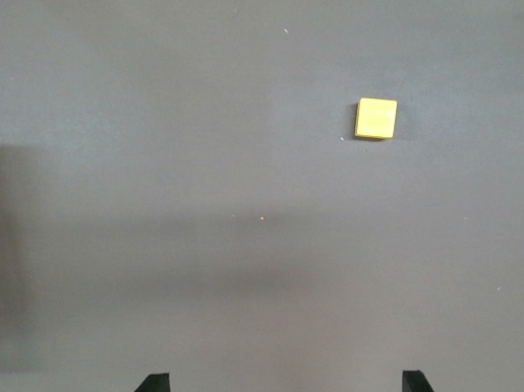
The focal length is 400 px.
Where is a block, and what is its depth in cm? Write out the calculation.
Position in the image: (376, 113)
Edge pixels: (374, 137), (377, 98)
Size in pixels = sqrt((377 - 374)^2 + (137 - 98)^2) = 39 px
Actual size: about 5.2 cm
Distance from the camera = focal length * actual size / size in pixels = 400 * 5.2 / 39 = 53.3 cm
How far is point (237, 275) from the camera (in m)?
0.64
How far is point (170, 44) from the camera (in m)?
0.57
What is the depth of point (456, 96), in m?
0.57
